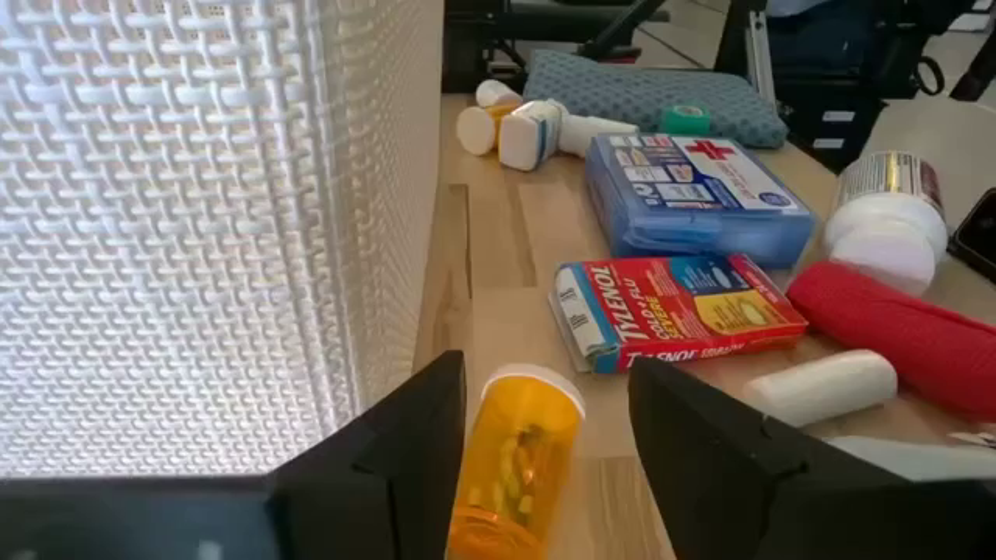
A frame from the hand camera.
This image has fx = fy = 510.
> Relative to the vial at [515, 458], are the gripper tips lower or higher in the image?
higher
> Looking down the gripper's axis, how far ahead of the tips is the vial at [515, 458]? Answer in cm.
about 8.1 cm
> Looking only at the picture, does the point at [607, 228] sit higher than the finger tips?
yes
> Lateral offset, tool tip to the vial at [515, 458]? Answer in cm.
0.5 cm to the left
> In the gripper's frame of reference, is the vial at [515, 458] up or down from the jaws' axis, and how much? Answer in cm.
8.9 cm down
